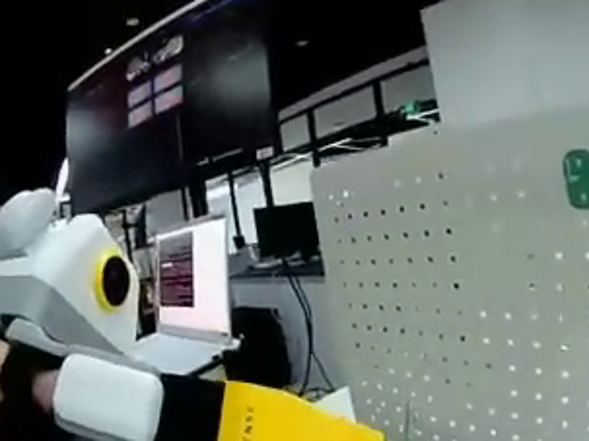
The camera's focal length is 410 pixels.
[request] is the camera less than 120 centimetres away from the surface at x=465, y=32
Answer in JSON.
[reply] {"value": false}
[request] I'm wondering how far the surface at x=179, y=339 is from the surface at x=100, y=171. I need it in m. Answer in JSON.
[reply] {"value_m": 0.406}
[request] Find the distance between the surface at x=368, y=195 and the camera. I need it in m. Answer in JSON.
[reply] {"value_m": 0.430}
